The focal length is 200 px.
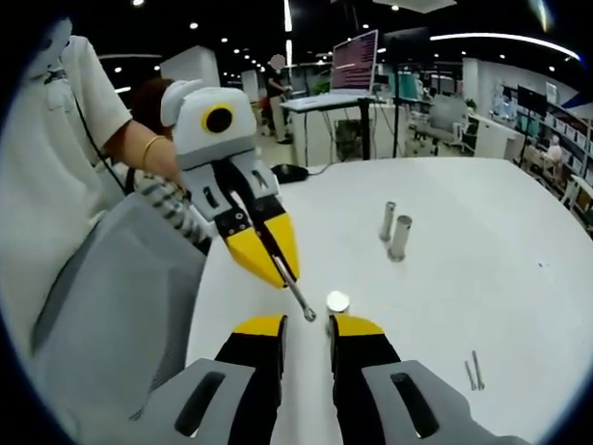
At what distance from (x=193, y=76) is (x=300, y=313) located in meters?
4.21

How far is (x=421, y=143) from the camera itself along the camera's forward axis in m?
2.43

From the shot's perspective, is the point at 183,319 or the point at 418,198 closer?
the point at 183,319

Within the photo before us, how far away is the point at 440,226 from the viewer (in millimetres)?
293

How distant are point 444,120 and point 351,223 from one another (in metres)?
2.66

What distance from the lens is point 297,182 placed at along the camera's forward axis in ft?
1.56

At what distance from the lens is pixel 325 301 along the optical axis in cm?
22.6

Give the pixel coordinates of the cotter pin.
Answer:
(300, 298)

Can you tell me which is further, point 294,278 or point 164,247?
point 164,247

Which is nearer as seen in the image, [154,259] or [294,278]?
[294,278]

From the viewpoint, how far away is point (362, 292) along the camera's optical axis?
0.747 ft

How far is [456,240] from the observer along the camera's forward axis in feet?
0.85

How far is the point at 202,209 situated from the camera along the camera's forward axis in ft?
0.47

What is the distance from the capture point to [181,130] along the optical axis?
132 millimetres

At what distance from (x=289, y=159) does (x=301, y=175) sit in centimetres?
244.9

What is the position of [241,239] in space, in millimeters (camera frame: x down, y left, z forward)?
(12, 37, 134)

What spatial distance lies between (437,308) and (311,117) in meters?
1.95

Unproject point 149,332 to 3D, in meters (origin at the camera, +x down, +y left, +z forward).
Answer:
(0.138, 0.188, 0.182)
